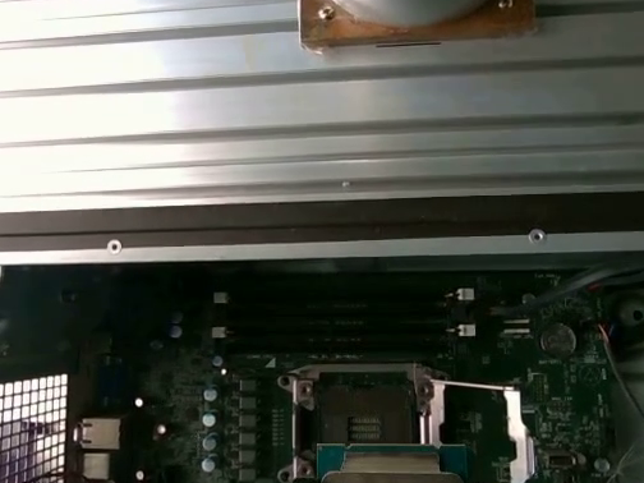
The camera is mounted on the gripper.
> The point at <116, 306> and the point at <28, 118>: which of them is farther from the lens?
I'd go with the point at <28, 118>.
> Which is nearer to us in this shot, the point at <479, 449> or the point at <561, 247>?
Should be the point at <561, 247>.
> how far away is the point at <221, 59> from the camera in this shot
About 36.6 centimeters from the camera.
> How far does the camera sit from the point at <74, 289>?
Roughly 24.1 centimeters from the viewpoint.
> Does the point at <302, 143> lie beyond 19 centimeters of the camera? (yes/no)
Yes
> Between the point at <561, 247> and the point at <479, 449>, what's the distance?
Looks like 17.7 centimeters.
